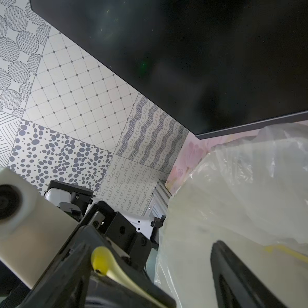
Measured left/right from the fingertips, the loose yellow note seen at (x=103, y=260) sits 0.026 m to the left.
